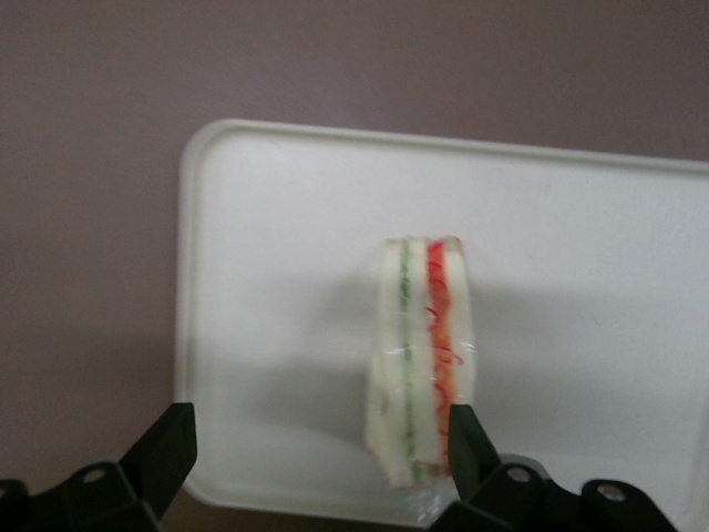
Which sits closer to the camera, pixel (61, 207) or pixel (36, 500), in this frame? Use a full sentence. Comparing pixel (61, 207) with pixel (36, 500), the nearer to the camera is pixel (36, 500).
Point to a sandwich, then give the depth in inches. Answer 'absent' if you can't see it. (423, 355), 9 inches
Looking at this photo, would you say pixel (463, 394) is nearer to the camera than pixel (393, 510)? Yes.
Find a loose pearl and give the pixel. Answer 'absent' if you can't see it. absent
